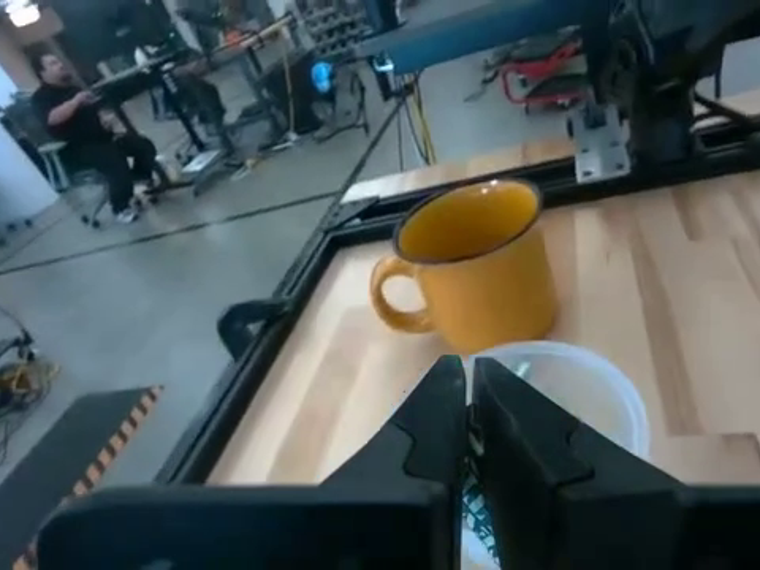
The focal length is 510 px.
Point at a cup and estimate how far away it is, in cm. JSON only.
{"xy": [475, 315], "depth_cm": 35.5}
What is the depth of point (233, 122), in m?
4.181
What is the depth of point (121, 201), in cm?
398.1
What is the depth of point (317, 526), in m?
0.035
